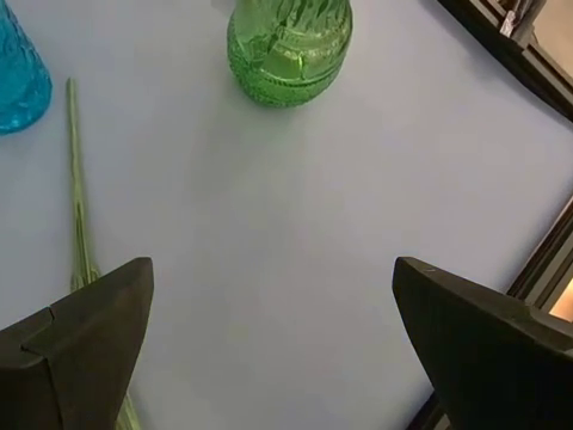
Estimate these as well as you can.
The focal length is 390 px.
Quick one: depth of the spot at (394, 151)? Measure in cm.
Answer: 29.8
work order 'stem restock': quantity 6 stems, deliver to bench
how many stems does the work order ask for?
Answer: 6 stems
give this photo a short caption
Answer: colored glass and a green stem on a pale surface
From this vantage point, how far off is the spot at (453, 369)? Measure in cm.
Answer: 8.6
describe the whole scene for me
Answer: the camera looks down at a pale, mostly empty surface with textured green glass at the top and blue glass in the upper left corner. a long green stem lies along the left side, and dark frame-like edges run down the right. two dark gripper fingers reach in from the bottom corners.
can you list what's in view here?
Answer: there's a green glass vessel, a blue one, a long green stem, a pale surface, some dark framing on the right and two dark gripper fingers.
